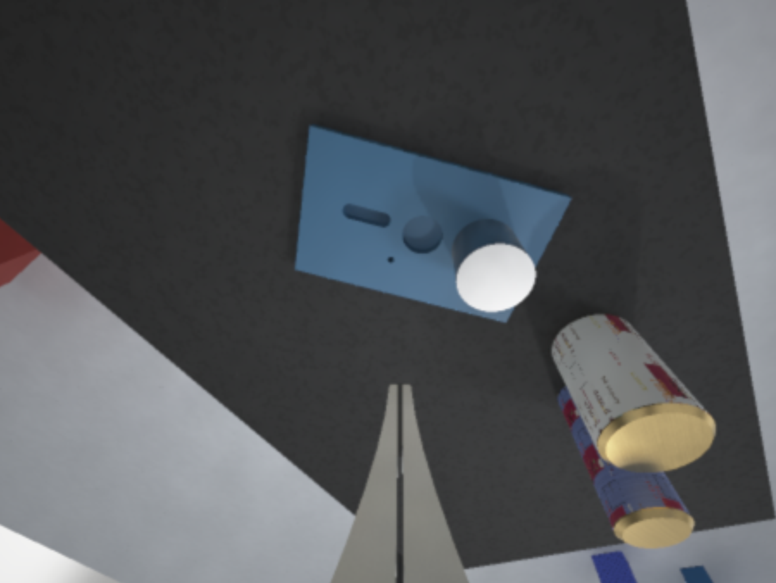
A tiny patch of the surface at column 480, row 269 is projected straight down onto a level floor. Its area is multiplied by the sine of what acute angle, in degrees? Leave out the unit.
90

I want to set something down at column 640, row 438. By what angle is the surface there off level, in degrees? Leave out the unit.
0

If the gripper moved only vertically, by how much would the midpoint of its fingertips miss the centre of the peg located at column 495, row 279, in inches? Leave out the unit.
2.3

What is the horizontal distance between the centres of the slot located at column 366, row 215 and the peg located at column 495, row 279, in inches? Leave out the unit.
3.9

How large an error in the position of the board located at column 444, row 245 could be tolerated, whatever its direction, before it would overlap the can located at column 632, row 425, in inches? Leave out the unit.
2.1

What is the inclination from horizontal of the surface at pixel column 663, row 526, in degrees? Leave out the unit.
1

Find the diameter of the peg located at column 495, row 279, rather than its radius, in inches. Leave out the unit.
2.1

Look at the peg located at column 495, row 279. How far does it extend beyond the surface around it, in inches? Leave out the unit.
2.0

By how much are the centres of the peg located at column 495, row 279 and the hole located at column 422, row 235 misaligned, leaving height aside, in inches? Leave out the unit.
2.1

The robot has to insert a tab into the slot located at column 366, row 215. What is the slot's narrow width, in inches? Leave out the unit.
0.5

